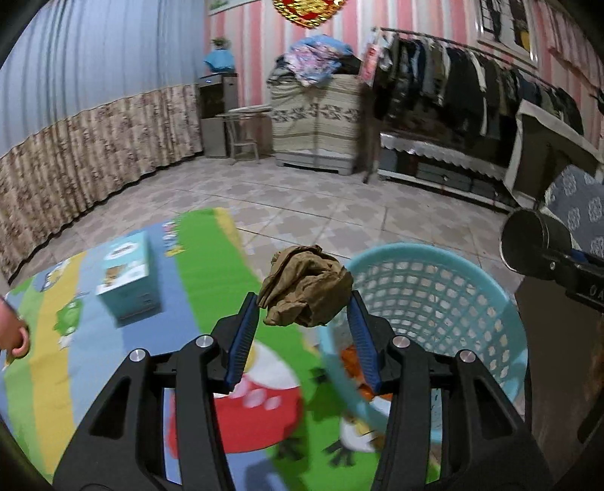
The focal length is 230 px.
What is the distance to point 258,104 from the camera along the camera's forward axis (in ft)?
7.57

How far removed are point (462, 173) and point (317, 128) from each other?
1.27 metres

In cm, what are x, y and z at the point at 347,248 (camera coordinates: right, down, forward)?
(21.7, 3.8, 110.7)

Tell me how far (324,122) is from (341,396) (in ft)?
6.26

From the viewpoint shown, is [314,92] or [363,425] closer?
[363,425]

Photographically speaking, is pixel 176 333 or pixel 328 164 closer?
pixel 176 333

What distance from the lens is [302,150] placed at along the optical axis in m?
1.93

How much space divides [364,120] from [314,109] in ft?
1.49

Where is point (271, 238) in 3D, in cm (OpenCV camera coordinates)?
(-15.3, -0.9, 117.3)

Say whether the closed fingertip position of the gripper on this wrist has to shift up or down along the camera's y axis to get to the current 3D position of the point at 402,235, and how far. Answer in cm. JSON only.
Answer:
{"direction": "up", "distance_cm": 5.9}

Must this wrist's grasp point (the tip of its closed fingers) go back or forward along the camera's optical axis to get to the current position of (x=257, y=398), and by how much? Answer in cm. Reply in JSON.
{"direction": "forward", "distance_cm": 2.4}

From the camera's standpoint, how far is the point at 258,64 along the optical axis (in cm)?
201.2

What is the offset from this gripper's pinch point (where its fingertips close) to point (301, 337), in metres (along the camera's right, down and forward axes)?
(-0.001, 0.057, 0.077)

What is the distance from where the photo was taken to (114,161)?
1.66m

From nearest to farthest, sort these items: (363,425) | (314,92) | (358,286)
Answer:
1. (363,425)
2. (358,286)
3. (314,92)

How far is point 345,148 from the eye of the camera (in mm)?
1789

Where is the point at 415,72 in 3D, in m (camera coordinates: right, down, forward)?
(0.812, -1.195, 1.196)

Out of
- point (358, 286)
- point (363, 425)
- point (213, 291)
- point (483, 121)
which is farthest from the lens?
point (483, 121)

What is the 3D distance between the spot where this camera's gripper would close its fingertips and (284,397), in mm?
97

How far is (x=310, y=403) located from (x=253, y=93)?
2818 millimetres

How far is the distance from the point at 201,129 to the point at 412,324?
291.8 cm

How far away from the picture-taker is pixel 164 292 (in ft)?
0.80

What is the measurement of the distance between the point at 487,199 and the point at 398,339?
2164 millimetres

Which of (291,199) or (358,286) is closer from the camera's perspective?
(358,286)

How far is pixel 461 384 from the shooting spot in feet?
0.15

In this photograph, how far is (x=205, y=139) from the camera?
8.099 feet

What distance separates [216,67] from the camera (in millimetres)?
1932
